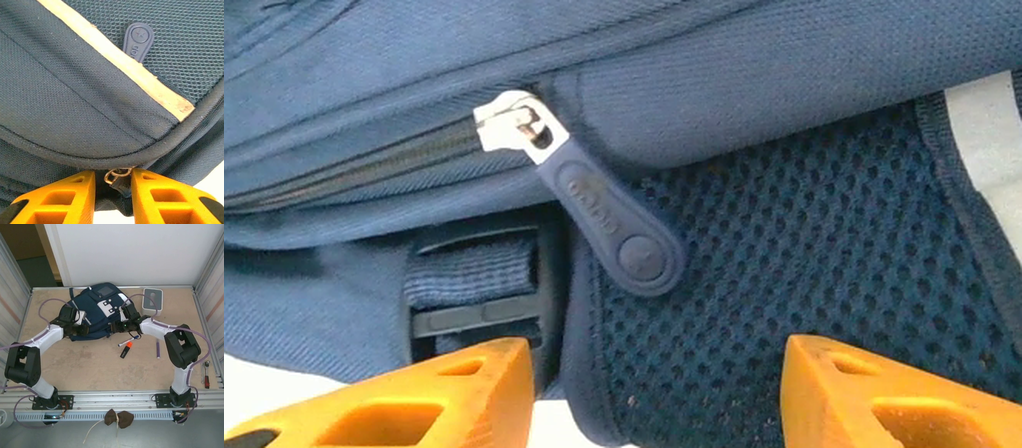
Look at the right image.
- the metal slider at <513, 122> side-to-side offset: 2.5 centimetres to the left.
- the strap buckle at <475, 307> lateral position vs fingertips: 3.5 centimetres to the left.
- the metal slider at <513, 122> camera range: 10.1 centimetres.
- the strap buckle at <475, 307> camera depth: 11.5 centimetres.
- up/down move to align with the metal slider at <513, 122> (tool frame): 3.1 centimetres up.
